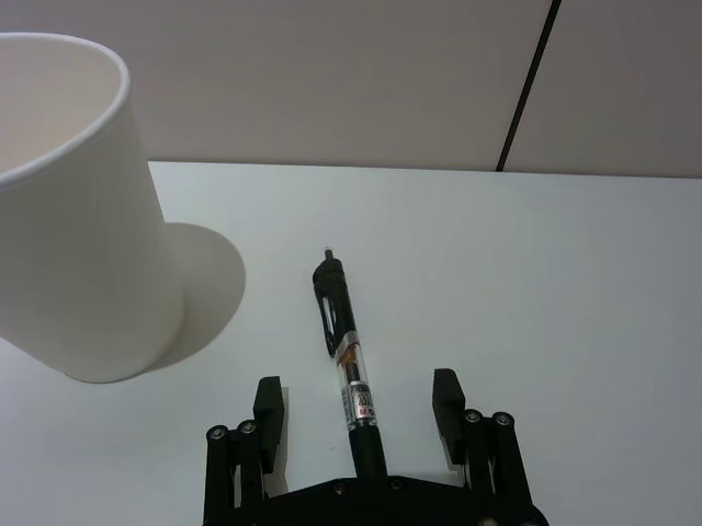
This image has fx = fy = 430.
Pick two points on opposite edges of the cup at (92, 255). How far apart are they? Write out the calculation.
Physical size ≈ 13.2 cm
Edge pixels: (92, 43), (92, 381)
Apparent size = 381 − 43 = 338 px
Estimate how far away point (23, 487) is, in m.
0.168
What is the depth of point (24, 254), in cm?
11.5
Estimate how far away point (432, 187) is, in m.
0.270
